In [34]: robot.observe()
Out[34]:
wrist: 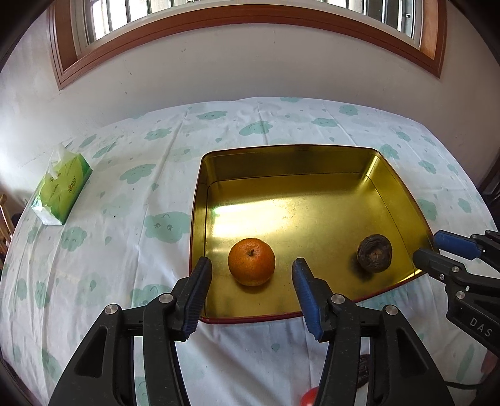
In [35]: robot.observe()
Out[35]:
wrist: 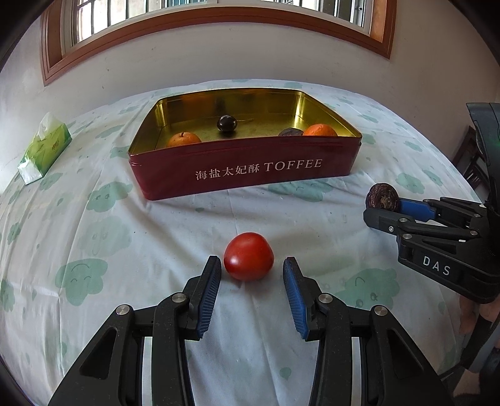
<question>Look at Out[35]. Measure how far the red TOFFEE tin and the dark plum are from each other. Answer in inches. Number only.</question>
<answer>4.4</answer>
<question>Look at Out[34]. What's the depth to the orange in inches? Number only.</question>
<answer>5.9</answer>
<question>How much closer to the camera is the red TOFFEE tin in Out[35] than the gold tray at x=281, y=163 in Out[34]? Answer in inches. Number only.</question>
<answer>2.6</answer>
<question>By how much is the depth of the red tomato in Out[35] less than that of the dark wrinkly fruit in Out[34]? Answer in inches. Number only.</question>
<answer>1.8</answer>
